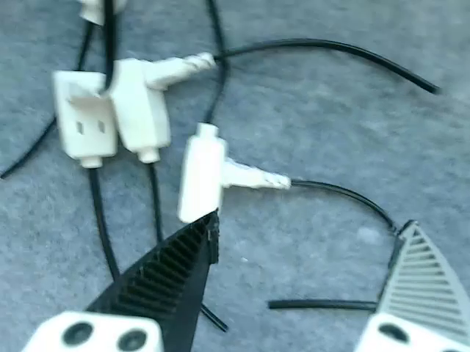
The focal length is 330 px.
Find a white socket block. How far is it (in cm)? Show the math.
Location: (206, 149)
Edge pixels: (182, 171), (222, 176)
Apparent size = sqrt((222 - 182)**2 + (176 - 171)**2) = 40 px
True size ~ 2.3 cm
Distance = focal length * true size / apparent size = 330 * 2.3 / 40 = 19.0 cm
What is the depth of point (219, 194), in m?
0.19
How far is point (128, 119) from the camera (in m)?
0.19
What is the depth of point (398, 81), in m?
0.19
